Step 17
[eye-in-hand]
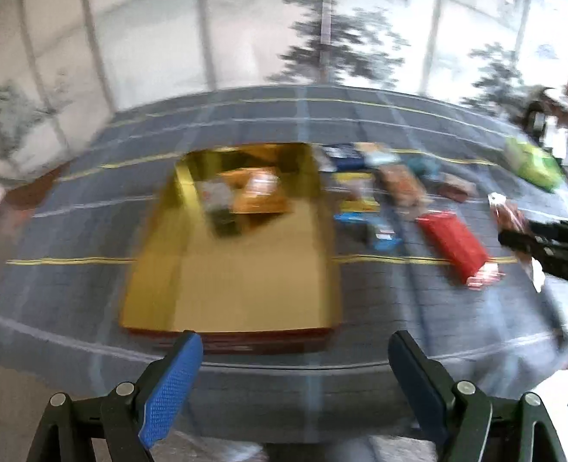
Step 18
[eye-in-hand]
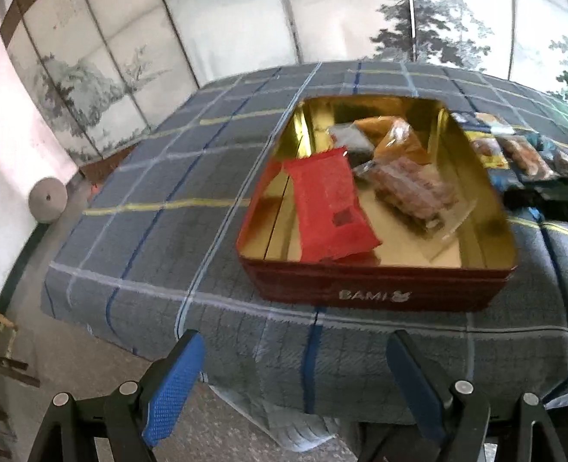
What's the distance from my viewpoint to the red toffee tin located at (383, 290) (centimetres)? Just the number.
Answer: 14.4
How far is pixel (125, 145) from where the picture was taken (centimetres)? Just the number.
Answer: 151.5
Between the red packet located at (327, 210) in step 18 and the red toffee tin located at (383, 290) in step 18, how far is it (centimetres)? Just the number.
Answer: 8.5
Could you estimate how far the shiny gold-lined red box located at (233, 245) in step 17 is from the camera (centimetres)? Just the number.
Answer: 28.2
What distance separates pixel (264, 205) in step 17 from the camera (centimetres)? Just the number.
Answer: 29.7
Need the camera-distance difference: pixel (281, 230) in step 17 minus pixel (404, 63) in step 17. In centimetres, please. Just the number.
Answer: -65.4
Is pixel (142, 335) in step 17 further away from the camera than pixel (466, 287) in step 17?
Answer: No.
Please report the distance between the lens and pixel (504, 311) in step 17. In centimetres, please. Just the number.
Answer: 20.7
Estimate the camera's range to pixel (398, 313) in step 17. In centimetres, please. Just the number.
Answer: 21.9
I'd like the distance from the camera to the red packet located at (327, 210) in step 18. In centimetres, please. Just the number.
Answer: 20.8
